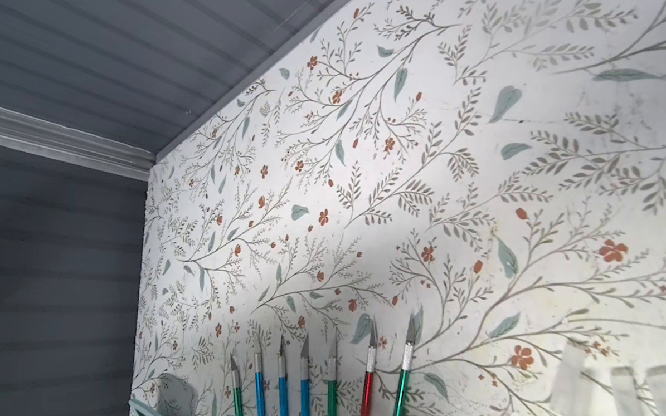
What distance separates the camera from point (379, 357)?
33.2cm

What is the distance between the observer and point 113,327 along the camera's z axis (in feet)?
2.454

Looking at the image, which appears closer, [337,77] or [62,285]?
[337,77]

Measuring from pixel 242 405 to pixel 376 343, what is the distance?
0.224 meters

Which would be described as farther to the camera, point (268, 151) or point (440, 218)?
point (268, 151)

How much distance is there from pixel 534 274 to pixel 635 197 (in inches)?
3.06

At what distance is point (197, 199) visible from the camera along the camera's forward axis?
2.145 feet

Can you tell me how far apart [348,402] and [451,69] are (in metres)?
0.302

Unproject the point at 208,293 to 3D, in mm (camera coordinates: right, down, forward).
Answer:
(-175, 117, 572)

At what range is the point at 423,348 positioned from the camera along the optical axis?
30.0cm

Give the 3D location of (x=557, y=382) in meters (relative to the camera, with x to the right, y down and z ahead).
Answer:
(0.145, 0.106, 0.220)

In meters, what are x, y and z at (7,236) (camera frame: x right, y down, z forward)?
(-0.525, 0.048, 0.701)

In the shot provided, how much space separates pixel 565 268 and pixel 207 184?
1.782 ft

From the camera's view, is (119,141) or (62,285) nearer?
(62,285)

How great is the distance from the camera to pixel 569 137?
0.247 meters

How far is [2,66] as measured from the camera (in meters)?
0.635

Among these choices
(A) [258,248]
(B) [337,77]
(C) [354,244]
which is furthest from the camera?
(A) [258,248]

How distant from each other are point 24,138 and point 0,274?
22.1 centimetres

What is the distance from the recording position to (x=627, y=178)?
8.50 inches

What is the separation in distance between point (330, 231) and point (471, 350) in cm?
19.2

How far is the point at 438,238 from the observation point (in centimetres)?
31.0

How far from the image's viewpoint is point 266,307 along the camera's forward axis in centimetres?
46.7

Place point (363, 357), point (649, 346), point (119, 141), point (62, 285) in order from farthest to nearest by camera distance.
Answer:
point (119, 141) → point (62, 285) → point (363, 357) → point (649, 346)
